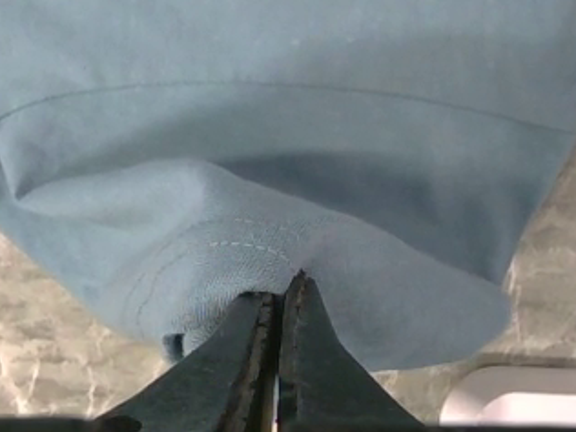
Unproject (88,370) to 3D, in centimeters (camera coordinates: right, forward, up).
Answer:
(-7.9, 28.7, -6.1)

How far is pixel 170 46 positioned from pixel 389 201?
93mm

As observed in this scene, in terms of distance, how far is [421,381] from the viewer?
277mm

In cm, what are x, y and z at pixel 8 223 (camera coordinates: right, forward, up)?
(-10.3, 26.6, -0.3)

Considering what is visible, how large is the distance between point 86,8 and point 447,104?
126mm

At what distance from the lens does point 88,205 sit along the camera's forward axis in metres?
0.24

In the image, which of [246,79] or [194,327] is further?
[246,79]

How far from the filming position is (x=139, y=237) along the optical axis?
0.791 feet

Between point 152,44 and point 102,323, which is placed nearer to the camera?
point 152,44

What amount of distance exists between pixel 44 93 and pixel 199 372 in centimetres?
18.4

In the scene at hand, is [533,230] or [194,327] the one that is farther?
[533,230]

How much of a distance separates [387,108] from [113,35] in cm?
9.6

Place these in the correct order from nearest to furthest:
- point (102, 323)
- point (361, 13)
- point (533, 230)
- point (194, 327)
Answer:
point (194, 327) < point (361, 13) < point (533, 230) < point (102, 323)

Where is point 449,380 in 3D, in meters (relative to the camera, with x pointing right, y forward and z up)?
(0.062, 0.276, -0.063)

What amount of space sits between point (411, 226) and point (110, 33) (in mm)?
124

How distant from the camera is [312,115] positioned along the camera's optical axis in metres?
0.25

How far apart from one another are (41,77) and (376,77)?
0.12 metres

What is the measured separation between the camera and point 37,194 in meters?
0.26

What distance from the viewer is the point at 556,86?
238 mm

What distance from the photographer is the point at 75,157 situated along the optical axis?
257mm

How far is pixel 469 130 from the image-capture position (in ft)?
0.81

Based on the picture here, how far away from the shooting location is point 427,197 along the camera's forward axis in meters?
0.25

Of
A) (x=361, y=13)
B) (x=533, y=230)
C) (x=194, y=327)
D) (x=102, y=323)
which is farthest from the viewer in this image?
(x=102, y=323)
